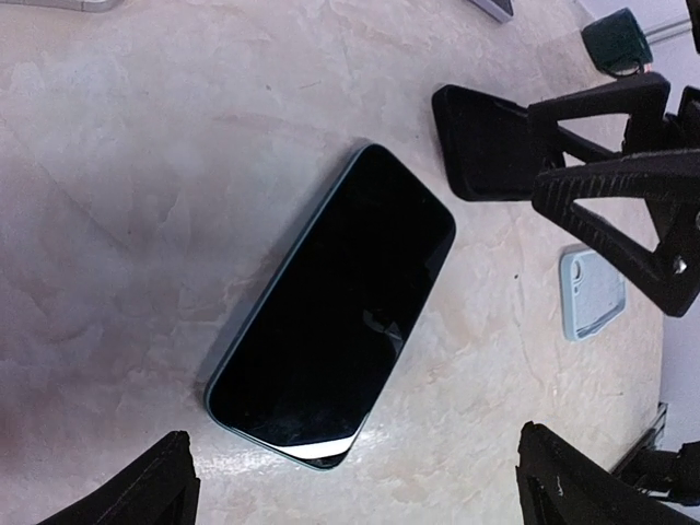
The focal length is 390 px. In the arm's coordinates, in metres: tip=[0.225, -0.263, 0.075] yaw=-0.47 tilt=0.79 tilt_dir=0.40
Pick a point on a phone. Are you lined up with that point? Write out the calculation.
Phone: pixel (300, 377)
Going straight down, the gripper lands at: (270, 405)
Error right in the picture ≈ 0.014 m
Error up in the picture ≈ 0.010 m
Picture right, in the arm's axes = (cos(yaw), sin(yaw)) = (cos(-0.47), sin(-0.47)) = (0.892, -0.453)
Picture up, in the arm's axes = (-sin(yaw), cos(yaw)) = (0.453, 0.892)
Move = error right * picture right + error up * picture up = 0.014 * (0.892, -0.453) + 0.010 * (0.453, 0.892) = (0.017, 0.003) m
Target = tip + move = (0.225, -0.263) + (0.017, 0.003) = (0.242, -0.260) m
Distance to move = sqrt(0.017^2 + 0.003^2) = 0.017 m
Lined up (within 0.02 m)? 0.017 < 0.02, so yes
